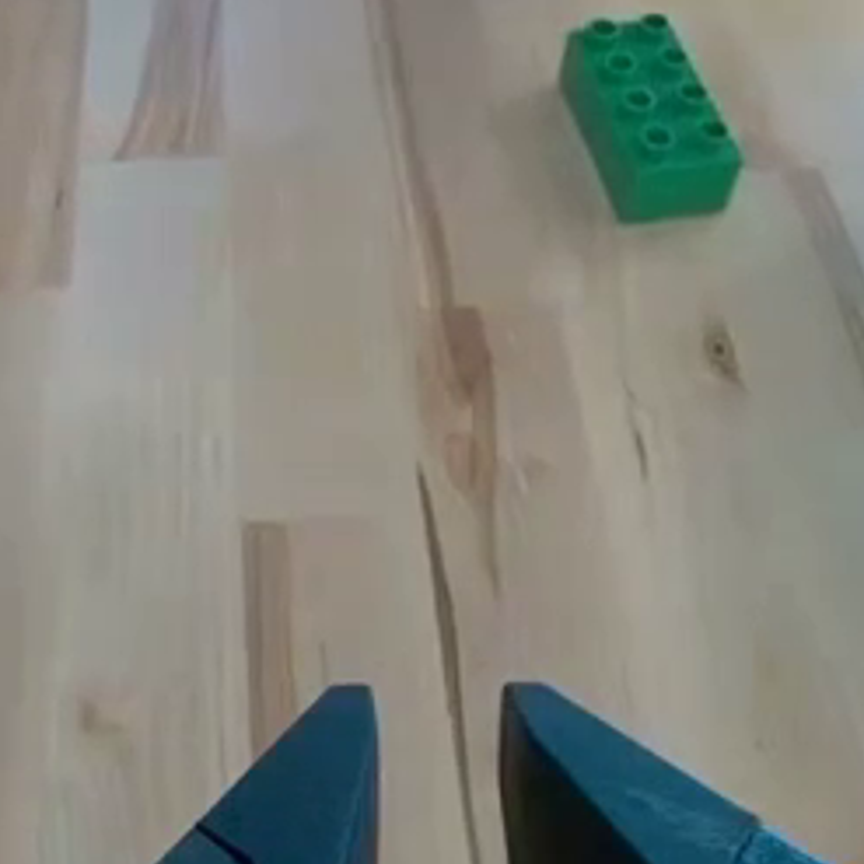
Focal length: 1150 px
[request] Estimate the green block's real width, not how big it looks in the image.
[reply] 3.5 centimetres
